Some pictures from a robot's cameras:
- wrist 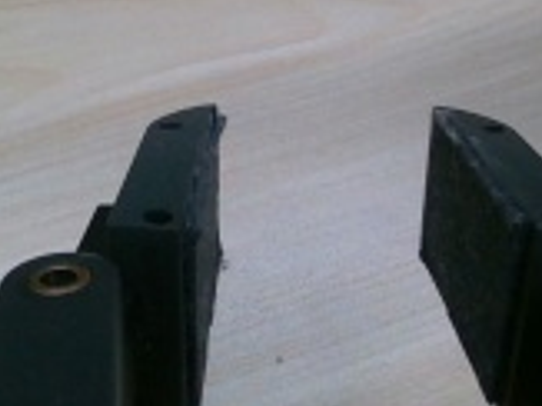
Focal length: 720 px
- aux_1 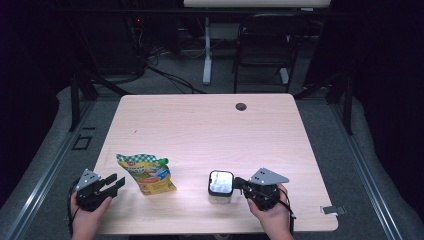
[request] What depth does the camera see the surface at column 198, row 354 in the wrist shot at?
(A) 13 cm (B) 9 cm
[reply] (B) 9 cm
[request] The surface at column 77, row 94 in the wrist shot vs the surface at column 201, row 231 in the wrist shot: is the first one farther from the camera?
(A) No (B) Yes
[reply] (B) Yes
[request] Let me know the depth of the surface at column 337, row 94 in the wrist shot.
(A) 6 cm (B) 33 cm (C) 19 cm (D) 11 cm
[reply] (C) 19 cm
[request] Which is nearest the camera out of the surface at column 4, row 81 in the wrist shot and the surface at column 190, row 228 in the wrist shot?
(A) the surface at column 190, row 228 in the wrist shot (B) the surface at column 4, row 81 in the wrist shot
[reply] (A) the surface at column 190, row 228 in the wrist shot
